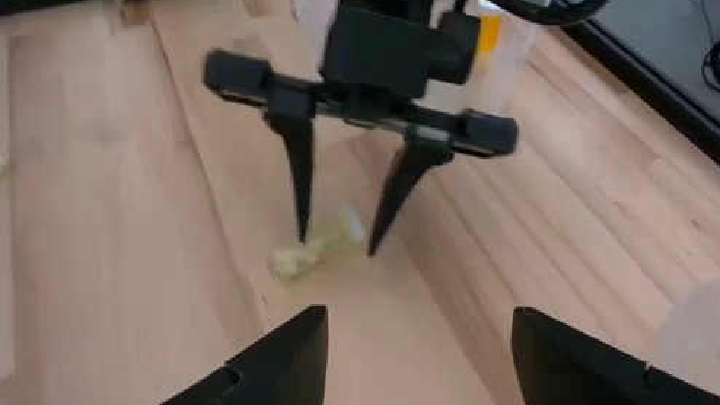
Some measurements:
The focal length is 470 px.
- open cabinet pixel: Open cabinet not visible
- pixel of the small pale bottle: (311,249)
